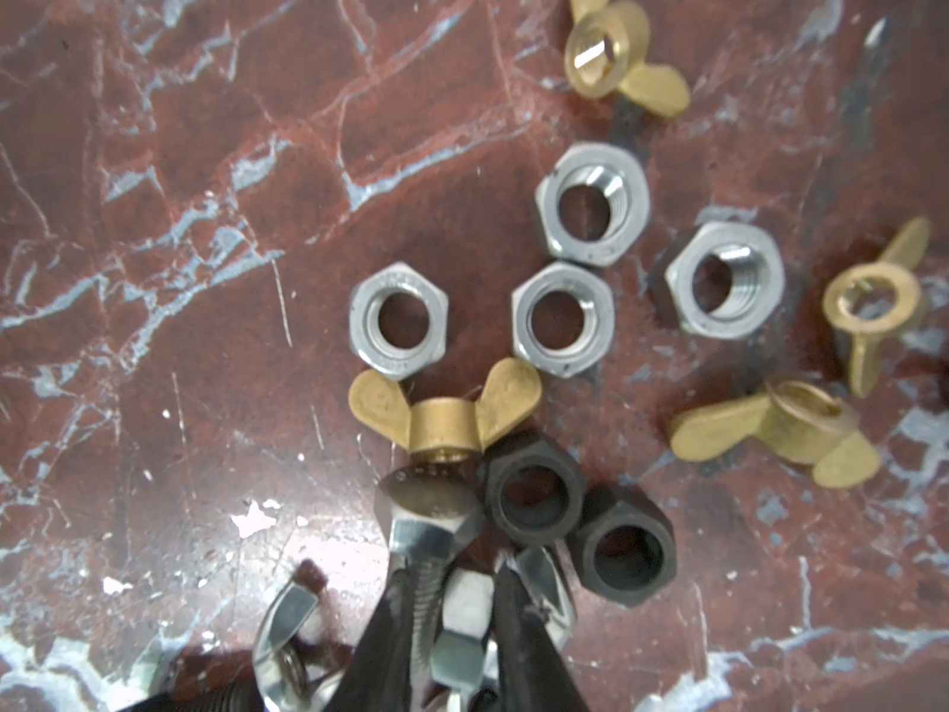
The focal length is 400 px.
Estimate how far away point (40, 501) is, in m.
0.12
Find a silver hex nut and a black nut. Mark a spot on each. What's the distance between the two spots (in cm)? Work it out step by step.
Silver hex nut: pixel (395, 362), depth ~ 9.7 cm
Black nut: pixel (621, 544), depth ~ 11.0 cm
Offset across the image ~ 7.6 cm
Depth offset = 11.0 - 9.7 = 1.3 cm
Total distance = sqrt(offset across the image**2 + depth offset**2) = sqrt(7.6**2 + 1.3**2) = 7.7 cm
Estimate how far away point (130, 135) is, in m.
0.11
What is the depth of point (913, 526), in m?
0.11
